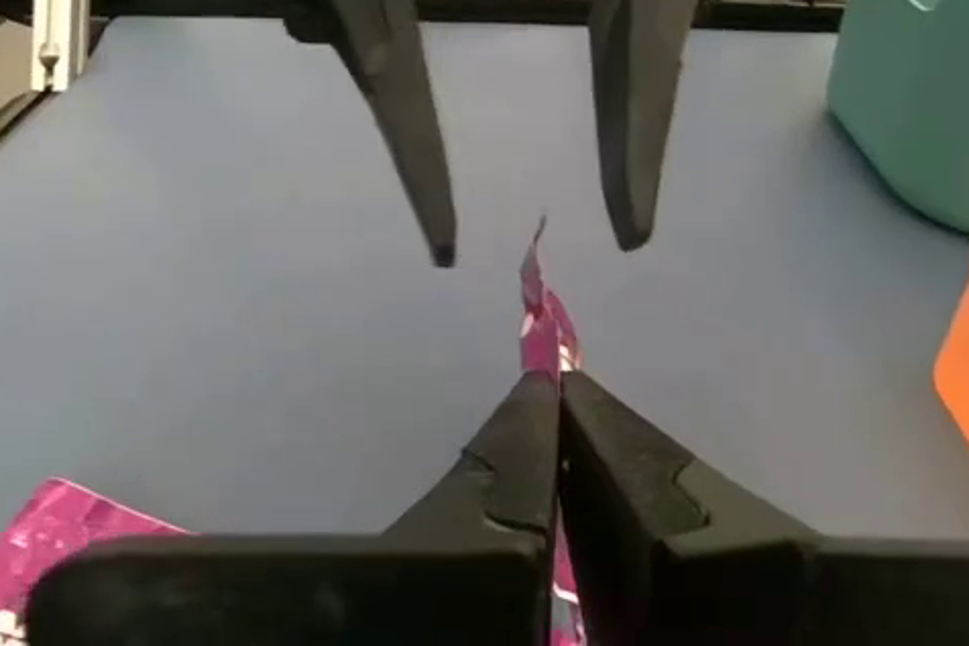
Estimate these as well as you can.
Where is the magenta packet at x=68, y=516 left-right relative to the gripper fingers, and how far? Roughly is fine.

12 centimetres to the left.

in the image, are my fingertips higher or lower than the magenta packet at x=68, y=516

In the image, the fingertips appear higher than the magenta packet at x=68, y=516.

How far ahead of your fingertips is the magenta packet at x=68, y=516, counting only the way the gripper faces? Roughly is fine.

Around 4 centimetres to go.

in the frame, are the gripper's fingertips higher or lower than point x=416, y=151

The gripper's fingertips are lower in the frame.

